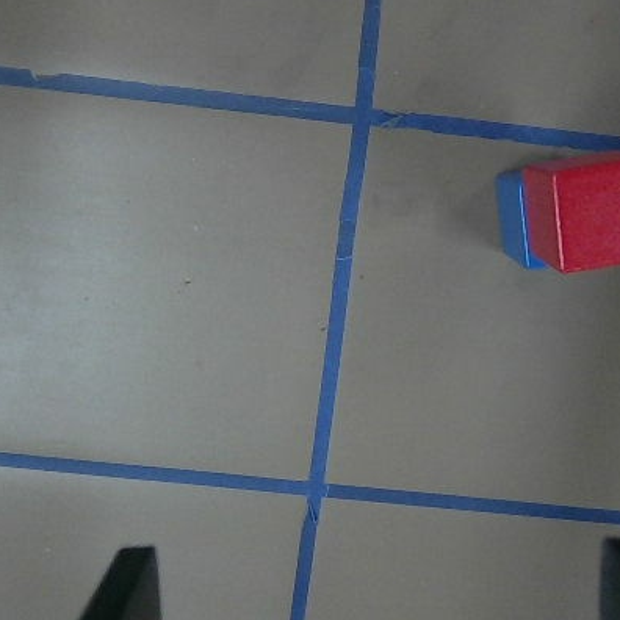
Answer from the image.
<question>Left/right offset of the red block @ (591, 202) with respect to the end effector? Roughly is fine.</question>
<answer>right 11 centimetres</answer>
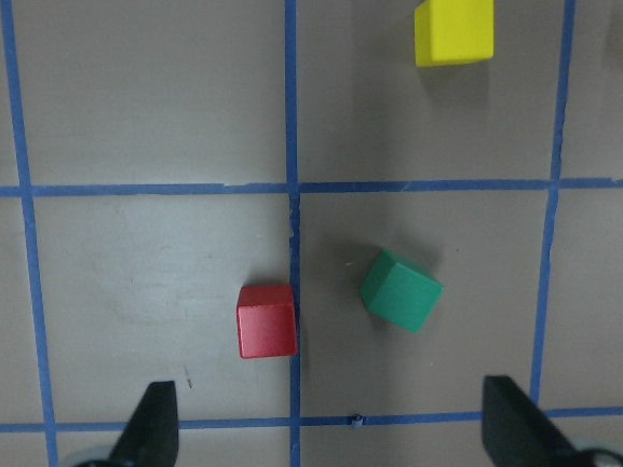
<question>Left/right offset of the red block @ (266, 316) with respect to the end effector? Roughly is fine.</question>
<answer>left 3 centimetres</answer>
